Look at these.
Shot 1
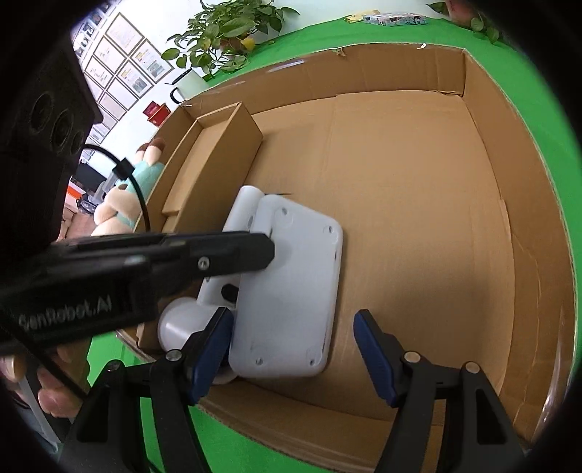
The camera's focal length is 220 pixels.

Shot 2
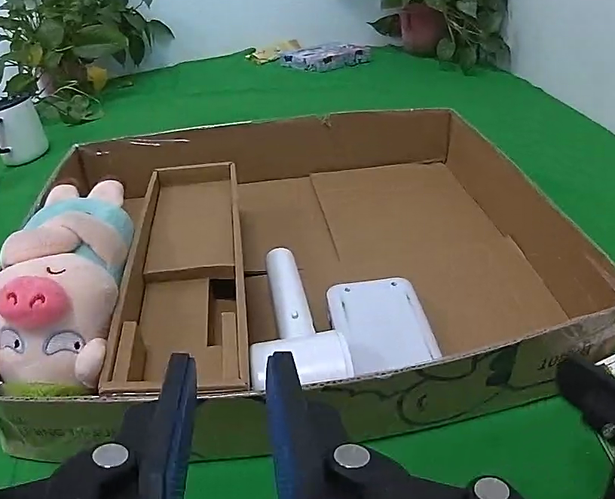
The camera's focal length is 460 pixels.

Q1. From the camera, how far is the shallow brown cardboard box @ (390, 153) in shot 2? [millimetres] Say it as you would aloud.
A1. Five hundred thirty-four millimetres

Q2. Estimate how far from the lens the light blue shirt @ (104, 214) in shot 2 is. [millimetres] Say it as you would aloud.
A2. Three hundred nine millimetres

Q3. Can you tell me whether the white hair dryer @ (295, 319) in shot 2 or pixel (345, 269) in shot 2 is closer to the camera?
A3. The white hair dryer @ (295, 319) in shot 2

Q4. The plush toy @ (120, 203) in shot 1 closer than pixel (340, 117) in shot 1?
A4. Yes

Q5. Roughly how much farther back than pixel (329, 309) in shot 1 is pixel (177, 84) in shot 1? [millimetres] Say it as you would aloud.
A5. Two hundred ninety-six millimetres

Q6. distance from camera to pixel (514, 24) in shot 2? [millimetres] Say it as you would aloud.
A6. Nine hundred four millimetres

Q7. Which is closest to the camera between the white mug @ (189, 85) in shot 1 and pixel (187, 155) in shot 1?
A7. Pixel (187, 155) in shot 1

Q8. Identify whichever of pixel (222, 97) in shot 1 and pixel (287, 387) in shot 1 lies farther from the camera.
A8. Pixel (222, 97) in shot 1

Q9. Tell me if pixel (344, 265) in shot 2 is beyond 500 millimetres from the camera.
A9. No

